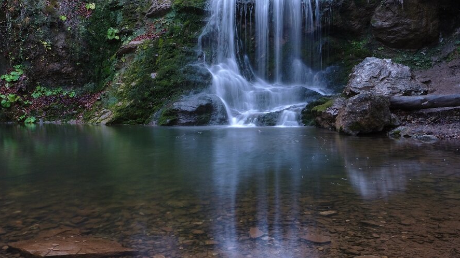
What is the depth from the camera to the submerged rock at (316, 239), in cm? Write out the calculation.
Edges: (300, 237), (331, 240)
Real size across the line of sight ~ 19.6 cm
Size in the image = sqrt((331 - 300)**2 + (240 - 237)**2) = 31 px
Focal length ~ 360 px
Distance from the camera = focal length * real size / size in the image = 360 * 19.6 / 31 = 227.6 cm
